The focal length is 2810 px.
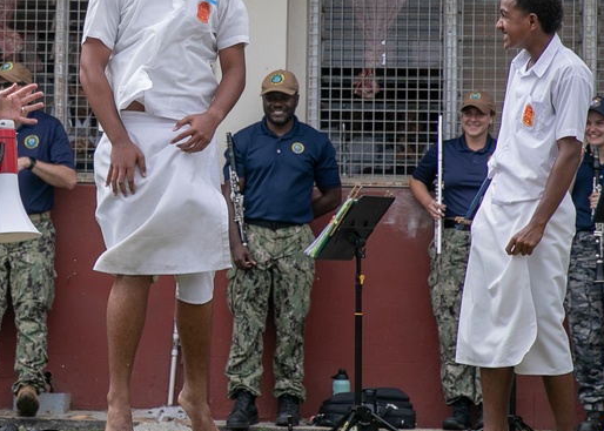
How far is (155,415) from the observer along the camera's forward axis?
1898 centimetres

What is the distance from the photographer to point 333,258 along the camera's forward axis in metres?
15.9

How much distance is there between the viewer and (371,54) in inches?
811

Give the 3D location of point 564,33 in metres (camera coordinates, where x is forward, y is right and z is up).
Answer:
(20.57, 1.92, 1.33)

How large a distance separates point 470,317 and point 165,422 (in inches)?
213

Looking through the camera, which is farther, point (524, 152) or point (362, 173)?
point (362, 173)

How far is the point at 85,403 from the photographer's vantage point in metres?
19.8

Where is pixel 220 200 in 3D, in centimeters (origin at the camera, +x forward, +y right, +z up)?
(1288, -37, 7)

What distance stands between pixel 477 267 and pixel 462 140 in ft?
21.2

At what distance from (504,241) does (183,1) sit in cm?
185

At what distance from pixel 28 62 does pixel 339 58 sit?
2.33 m

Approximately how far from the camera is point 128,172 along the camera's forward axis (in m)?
12.4

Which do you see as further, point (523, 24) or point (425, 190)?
point (425, 190)

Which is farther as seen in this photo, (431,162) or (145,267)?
(431,162)

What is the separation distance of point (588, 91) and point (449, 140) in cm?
677

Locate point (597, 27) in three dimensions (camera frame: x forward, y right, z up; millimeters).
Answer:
(20402, 2137, 1360)

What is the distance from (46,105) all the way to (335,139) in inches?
83.8

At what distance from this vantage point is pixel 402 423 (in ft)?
59.5

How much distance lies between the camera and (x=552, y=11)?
43.8 ft

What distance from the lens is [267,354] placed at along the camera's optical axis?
19833 millimetres

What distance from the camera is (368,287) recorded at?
1986cm
